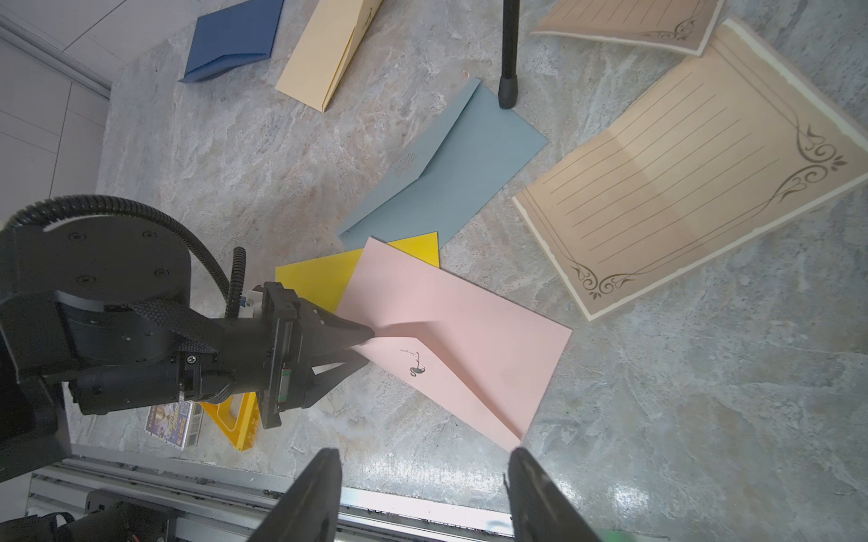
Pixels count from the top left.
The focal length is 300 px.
Prompt: Reading across the image the way English is read, which one comes earlier, the blue envelope located at (477, 143) or the yellow envelope located at (318, 279)?
Response: the yellow envelope

Prompt: A curtain is raised over the photo from its bottom edge. Which of the blue envelope located at (477, 143) or the yellow envelope located at (318, 279) gets covered first?
Response: the yellow envelope

Prompt: Which piece, left or right, would the yellow envelope located at (318, 279) land in if the picture were sliced top to bottom at a point between the blue envelope located at (477, 143) and the yellow envelope located at (318, 279)?
Response: left

